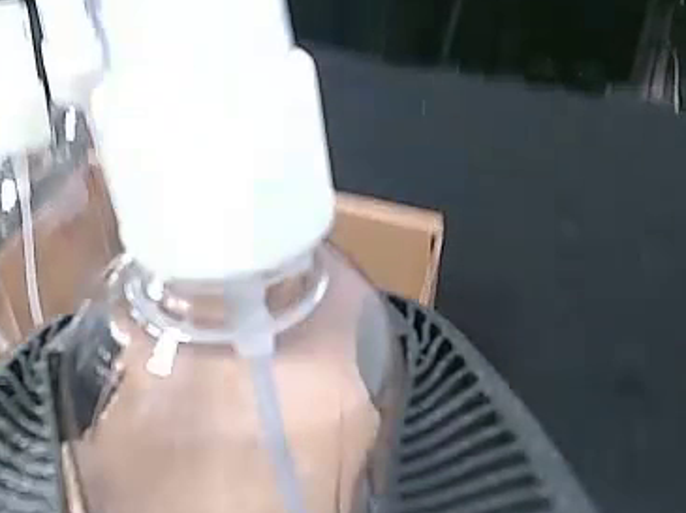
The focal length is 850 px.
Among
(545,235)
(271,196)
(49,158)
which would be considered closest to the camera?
(271,196)

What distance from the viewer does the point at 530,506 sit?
0.092 metres

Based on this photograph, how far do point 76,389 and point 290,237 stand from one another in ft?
0.115

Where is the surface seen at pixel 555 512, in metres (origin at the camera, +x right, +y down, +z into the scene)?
(0.021, 0.025, 0.089)

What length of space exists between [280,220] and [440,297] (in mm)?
261

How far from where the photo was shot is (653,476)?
0.297 m

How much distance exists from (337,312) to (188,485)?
0.090 feet

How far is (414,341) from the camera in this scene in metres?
0.114

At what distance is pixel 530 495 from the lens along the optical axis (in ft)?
0.301

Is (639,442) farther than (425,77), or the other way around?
(425,77)

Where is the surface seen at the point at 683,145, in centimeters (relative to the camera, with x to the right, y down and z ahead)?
(15.9, -5.3, 41.2)

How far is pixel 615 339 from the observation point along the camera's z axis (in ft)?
1.104

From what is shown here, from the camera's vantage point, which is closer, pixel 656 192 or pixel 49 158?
pixel 49 158

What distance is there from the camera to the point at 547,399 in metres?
0.319

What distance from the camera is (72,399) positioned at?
108 mm

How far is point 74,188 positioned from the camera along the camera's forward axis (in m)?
0.283

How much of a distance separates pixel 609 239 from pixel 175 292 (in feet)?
0.991

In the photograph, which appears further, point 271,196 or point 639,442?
point 639,442

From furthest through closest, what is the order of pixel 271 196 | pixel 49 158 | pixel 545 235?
pixel 545 235
pixel 49 158
pixel 271 196

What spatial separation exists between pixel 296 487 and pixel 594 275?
27.4cm

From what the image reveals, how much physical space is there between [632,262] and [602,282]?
18mm

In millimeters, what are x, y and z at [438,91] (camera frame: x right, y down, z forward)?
(51, -88, 451)

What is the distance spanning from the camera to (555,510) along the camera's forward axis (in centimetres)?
9.0
